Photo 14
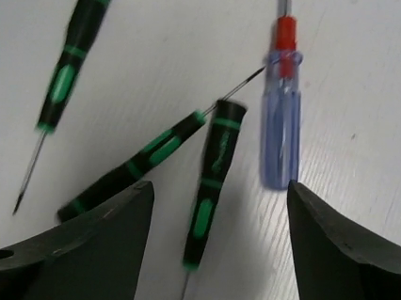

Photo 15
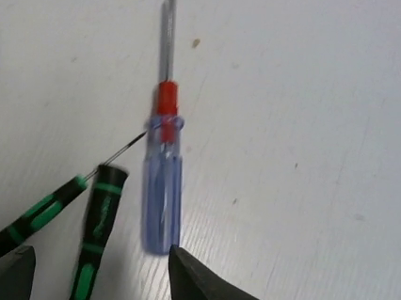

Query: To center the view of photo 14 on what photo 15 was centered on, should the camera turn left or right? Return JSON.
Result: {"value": "right"}
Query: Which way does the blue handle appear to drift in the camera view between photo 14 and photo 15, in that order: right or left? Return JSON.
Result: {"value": "left"}
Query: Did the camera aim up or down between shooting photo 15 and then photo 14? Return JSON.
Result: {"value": "down"}
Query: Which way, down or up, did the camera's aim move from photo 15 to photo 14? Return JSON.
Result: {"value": "down"}
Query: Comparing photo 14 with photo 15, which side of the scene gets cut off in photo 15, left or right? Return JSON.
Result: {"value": "left"}
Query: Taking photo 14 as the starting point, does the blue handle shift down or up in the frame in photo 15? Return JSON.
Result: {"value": "down"}
